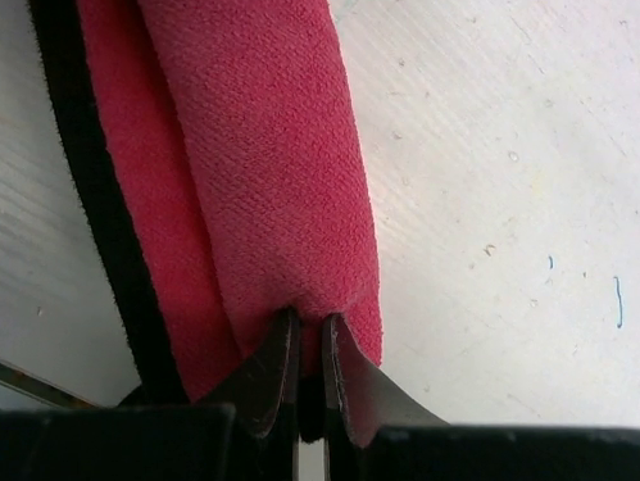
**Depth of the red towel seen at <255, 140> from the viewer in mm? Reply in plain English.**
The red towel seen at <255, 140> sits 118mm from the camera.

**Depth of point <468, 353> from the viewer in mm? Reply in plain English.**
Point <468, 353> sits 193mm from the camera.

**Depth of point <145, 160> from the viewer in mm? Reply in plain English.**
Point <145, 160> sits 125mm from the camera.

